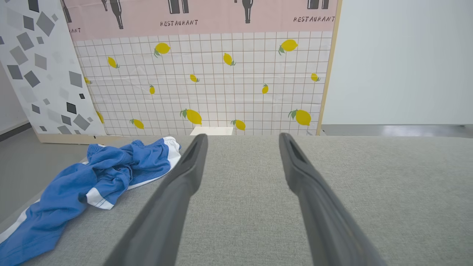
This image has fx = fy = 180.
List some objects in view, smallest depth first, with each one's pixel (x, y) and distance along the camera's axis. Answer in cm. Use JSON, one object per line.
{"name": "blue cloth garment", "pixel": [109, 171], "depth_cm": 28.6}
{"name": "lemon print partition panel", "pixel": [260, 68], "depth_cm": 85.4}

